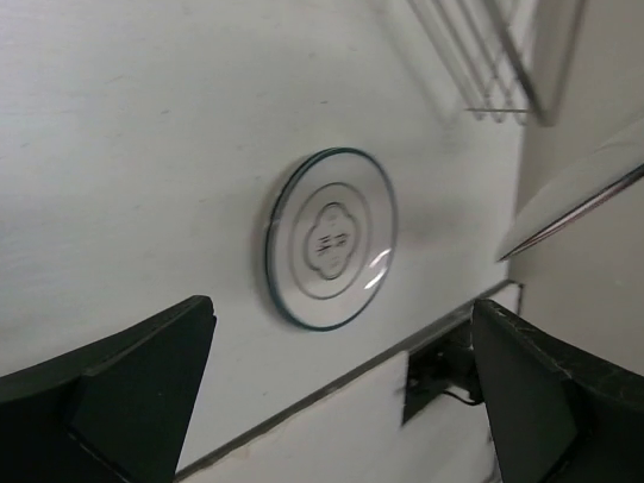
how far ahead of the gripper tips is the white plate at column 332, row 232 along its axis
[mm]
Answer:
236
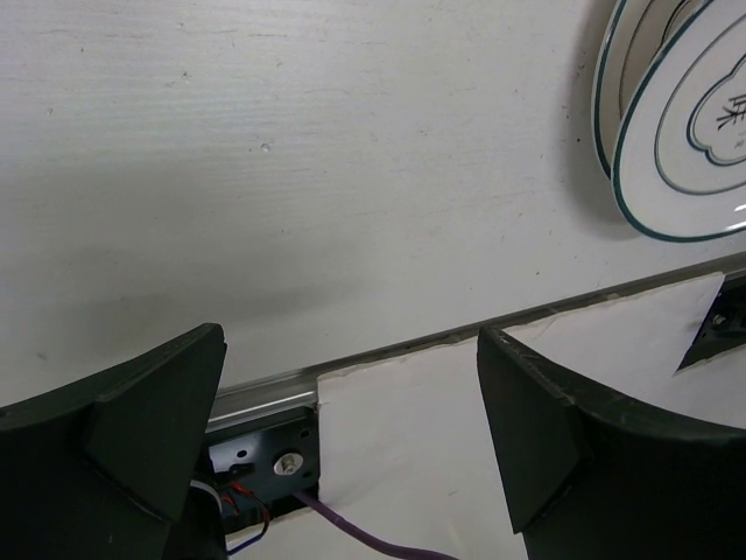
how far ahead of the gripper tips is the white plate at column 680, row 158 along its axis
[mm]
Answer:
175
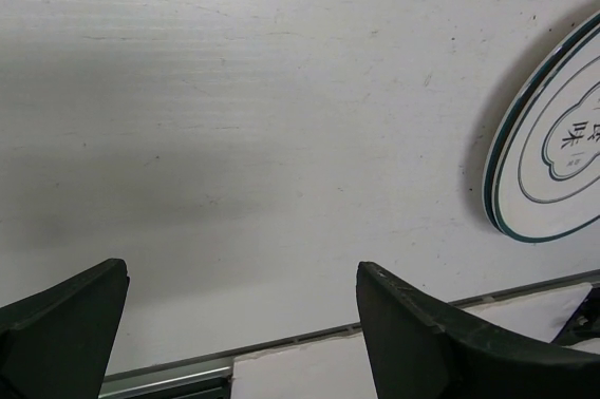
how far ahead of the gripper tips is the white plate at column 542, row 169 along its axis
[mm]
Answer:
146
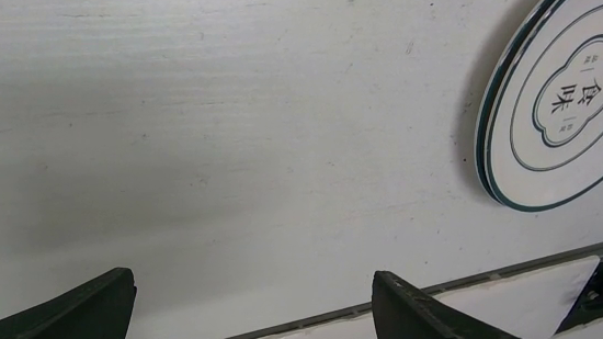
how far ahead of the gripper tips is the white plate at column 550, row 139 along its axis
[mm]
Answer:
181
